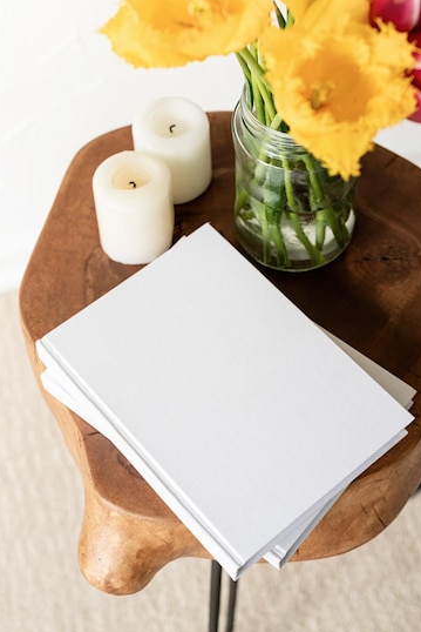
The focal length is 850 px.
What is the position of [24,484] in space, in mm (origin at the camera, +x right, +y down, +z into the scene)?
(-287, 259, 1323)

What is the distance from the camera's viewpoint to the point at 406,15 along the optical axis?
53cm

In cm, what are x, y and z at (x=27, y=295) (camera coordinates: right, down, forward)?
(-18, -2, 83)

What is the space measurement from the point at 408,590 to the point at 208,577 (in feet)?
0.95

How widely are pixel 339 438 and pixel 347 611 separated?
65 centimetres

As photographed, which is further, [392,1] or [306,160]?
[306,160]

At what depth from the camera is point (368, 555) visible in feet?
4.16

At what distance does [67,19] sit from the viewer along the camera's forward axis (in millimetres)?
1134

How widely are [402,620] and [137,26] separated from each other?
3.17 ft

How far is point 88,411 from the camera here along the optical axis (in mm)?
714

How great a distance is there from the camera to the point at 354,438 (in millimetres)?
678

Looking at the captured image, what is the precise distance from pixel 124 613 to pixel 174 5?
3.00 ft

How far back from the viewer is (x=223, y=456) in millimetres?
668

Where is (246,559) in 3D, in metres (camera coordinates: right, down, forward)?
(0.03, 0.18, 0.62)

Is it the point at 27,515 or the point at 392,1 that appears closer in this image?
the point at 392,1

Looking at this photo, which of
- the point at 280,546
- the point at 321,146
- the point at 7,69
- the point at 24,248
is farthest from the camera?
the point at 24,248

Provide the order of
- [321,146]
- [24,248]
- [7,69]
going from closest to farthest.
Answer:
[321,146]
[7,69]
[24,248]

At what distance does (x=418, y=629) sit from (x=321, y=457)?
0.67m

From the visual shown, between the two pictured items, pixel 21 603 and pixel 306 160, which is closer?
pixel 306 160

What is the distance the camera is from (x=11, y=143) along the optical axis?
50.6 inches

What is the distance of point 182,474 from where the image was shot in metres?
0.66

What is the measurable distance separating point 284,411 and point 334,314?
0.16 m

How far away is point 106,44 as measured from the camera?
1.18 metres
